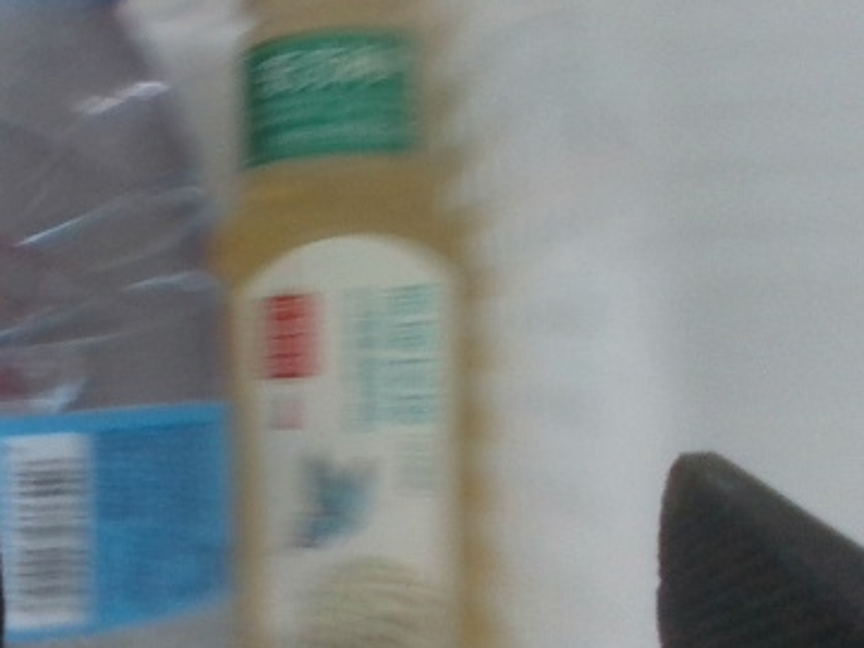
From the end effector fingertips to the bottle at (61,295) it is 9.8 cm.
